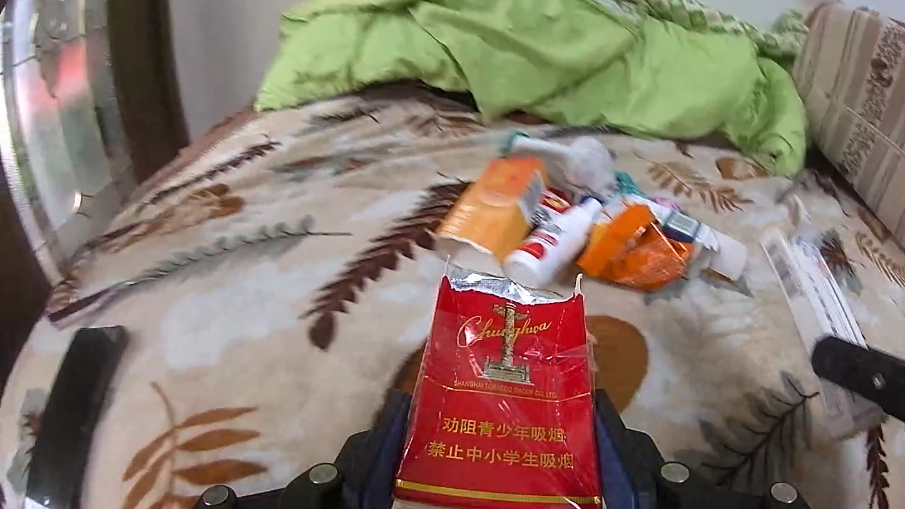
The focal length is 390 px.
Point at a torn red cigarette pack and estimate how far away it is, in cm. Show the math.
Position in the image: (502, 383)
Edge pixels: (415, 382), (594, 410)
Apparent size = √((594 − 415)² + (410 − 382)²) = 181 px
Real size ≈ 5.1 cm
Depth = focal length × real size ÷ apparent size = 390 × 5.1 ÷ 181 = 11.0 cm
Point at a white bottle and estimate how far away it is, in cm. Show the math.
Position in the image: (550, 246)
Edge pixels: (539, 226), (574, 260)
Apparent size = √((574 − 539)² + (260 − 226)²) = 49 px
Real size ≈ 3.3 cm
Depth = focal length × real size ÷ apparent size = 390 × 3.3 ÷ 49 = 26.3 cm
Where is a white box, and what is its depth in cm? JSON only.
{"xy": [806, 280], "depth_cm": 13.9}
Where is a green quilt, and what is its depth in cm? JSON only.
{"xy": [533, 39], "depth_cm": 49.5}
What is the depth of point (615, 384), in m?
0.195
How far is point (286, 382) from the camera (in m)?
0.175
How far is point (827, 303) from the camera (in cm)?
13.1
